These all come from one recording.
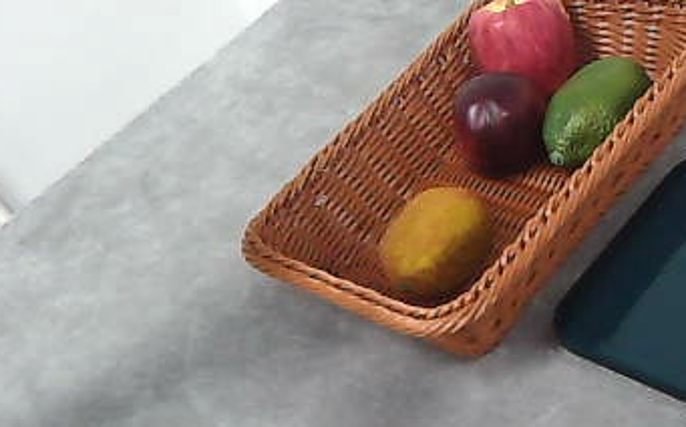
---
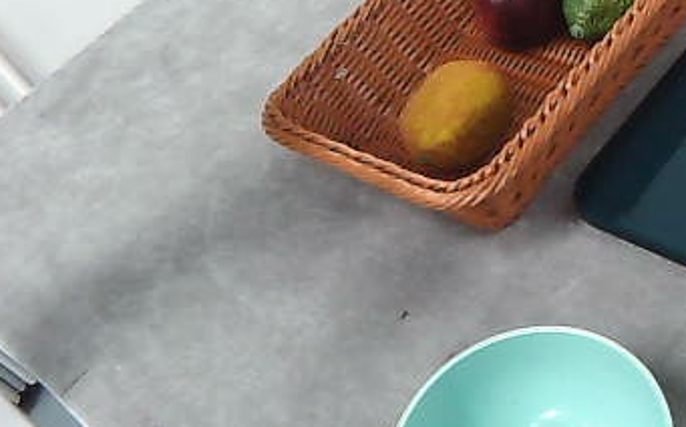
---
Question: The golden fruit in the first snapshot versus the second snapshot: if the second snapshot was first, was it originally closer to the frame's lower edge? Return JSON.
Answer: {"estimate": "no"}

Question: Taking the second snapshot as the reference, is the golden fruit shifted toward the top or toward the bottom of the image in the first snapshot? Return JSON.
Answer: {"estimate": "toward the bottom"}

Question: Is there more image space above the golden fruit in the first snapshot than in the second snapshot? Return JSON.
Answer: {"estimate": "yes"}

